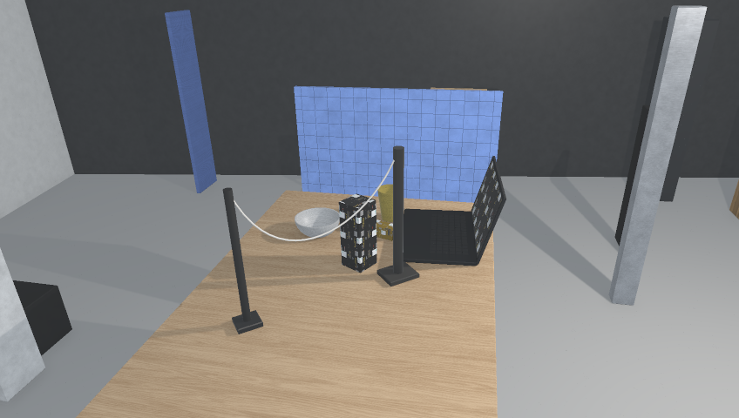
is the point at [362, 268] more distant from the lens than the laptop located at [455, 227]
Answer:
No
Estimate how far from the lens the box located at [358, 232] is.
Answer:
About 1.35 m
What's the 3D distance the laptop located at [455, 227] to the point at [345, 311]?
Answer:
About 0.54 m
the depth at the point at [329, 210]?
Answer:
About 1.66 m
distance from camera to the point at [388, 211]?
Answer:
About 1.67 m
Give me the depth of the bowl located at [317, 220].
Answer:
About 1.67 m
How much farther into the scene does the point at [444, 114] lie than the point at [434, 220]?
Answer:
About 0.26 m
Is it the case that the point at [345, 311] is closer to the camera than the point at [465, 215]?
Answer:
Yes
